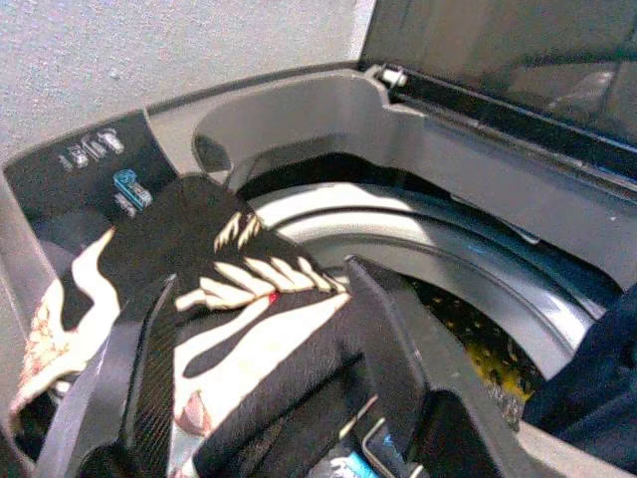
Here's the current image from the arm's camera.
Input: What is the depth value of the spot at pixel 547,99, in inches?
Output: 15.1
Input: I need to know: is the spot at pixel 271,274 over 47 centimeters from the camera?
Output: nope
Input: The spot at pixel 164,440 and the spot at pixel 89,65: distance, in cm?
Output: 41.9
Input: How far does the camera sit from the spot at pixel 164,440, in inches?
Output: 3.1
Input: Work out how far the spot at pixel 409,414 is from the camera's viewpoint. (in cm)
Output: 7.3
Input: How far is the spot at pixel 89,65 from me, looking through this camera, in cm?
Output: 39.2
